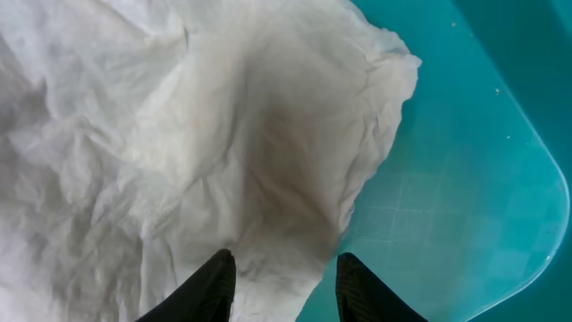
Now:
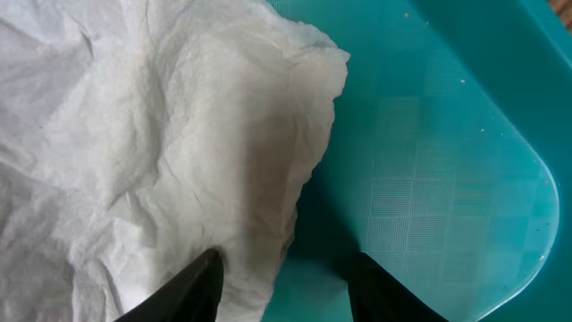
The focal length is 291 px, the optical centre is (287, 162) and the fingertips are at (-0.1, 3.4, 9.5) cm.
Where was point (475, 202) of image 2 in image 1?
[493, 203]
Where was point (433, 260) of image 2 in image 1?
[449, 253]
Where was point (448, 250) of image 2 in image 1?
[464, 245]
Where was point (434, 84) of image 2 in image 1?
[473, 92]
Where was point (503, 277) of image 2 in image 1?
[510, 273]
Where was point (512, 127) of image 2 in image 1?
[536, 137]
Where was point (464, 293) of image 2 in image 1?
[473, 286]
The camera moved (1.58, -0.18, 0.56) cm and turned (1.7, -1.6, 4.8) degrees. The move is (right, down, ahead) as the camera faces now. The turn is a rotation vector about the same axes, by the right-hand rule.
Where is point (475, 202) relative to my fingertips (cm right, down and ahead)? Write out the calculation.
Same point in image 1: (493, 203)
Lens distortion: small
Without the rotation = (493, 203) rotated by (-1.7, 1.6, -4.8) degrees = (509, 195)
Parallax in x = 509 - 475 = 34 px
Pixels from centre = 509 - 287 = 222 px
Depth = (focal length * move right - pixels from centre * move ahead) / parallax = (291 * 1.58 - 222 * 0.56) / 34 = (459.78 - 124.32) / 34 = 335.46 / 34 = 9.9 cm
Right of the camera = (x - centre x) * depth / focal length = (475 - 287) * 9.9 / 291 = 6.4 cm
Down from the camera = (y - centre y) * depth / focal length = (202 - 162) * 9.9 / 291 = 1.4 cm
Offset = (right, down, depth) - fingertips = (6.4, 1.4, 9.9) - (-0.1, 3.4, 9.5) = (6.5, -2.0, 0.4) cm
Between the fingers? no
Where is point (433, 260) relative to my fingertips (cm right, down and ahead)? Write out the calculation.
Same point in image 1: (449, 253)
Lens distortion: small
Without the rotation = (449, 253) rotated by (-1.7, 1.6, -4.8) degrees = (469, 250)
Parallax in x = 469 - 433 = 36 px
Pixels from centre = 469 - 287 = 182 px
Depth = (focal length * move right - pixels from centre * move ahead) / parallax = (291 * 1.58 - 182 * 0.56) / 36 = (459.78 - 101.92) / 36 = 357.86 / 36 = 9.9 cm
Right of the camera = (x - centre x) * depth / focal length = (433 - 287) * 9.9 / 291 = 5.0 cm
Down from the camera = (y - centre y) * depth / focal length = (260 - 162) * 9.9 / 291 = 3.3 cm
Offset = (right, down, depth) - fingertips = (5.0, 3.3, 9.9) - (-0.1, 3.4, 9.5) = (5.1, -0.1, 0.4) cm
Between the fingers? no
